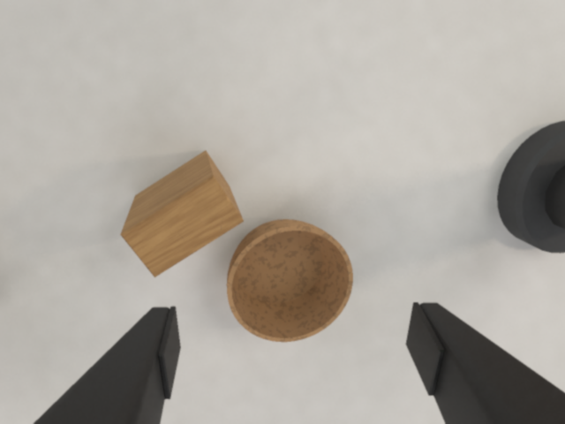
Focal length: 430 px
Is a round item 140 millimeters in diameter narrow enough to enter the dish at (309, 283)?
No
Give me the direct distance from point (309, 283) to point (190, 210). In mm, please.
128 millimeters
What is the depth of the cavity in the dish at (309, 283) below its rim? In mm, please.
31 millimeters
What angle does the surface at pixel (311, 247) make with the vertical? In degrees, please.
90 deg
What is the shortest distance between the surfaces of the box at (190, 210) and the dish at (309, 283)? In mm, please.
25 millimeters
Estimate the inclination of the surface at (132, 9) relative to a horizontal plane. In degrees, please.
0 deg
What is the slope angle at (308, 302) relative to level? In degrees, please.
73 deg
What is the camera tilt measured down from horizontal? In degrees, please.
68 deg
